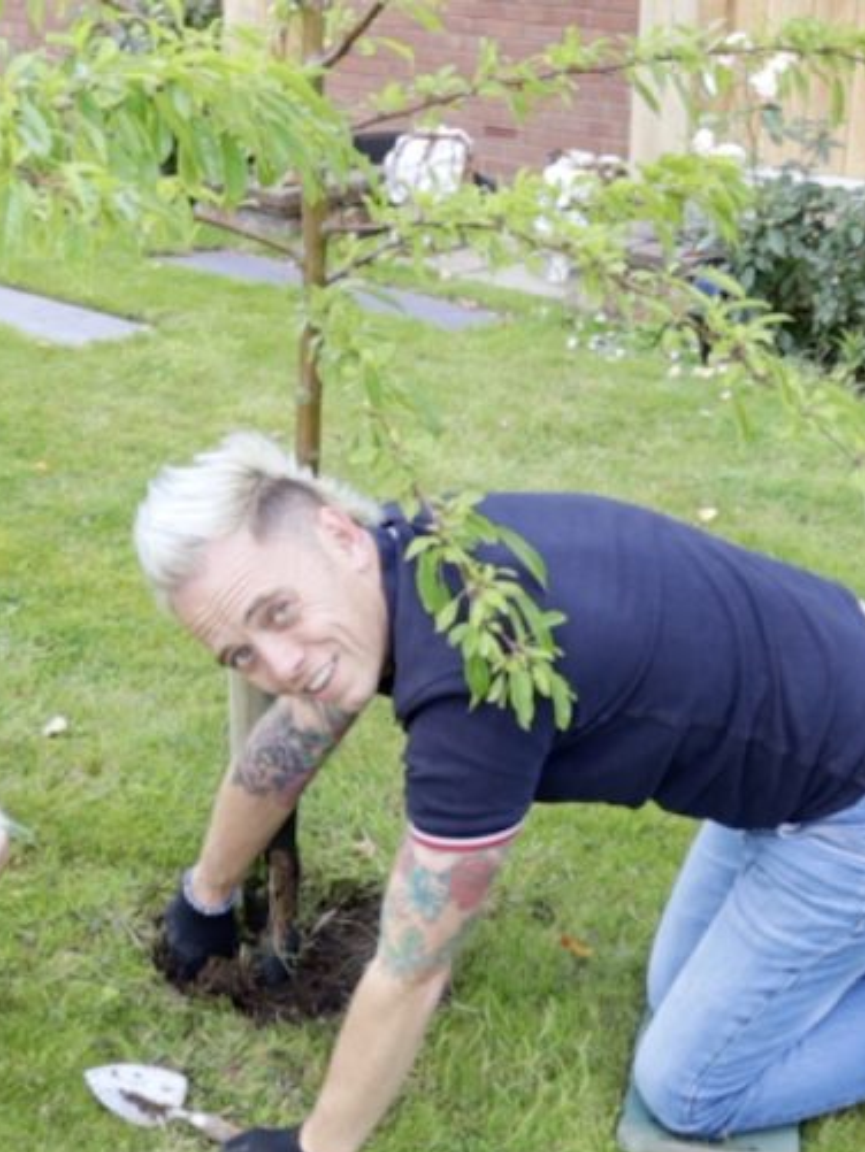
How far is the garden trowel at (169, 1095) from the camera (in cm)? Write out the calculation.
Endpoints: (89, 1091), (238, 1127)
Real size ≈ 23.8 cm
Apparent size = sqrt((238 - 89)^2 + (1127 - 1091)^2) = 153 px
Focal length ≈ 1850 px
Distance = focal length * real size / apparent size = 1850 * 23.8 / 153 = 287.8 cm
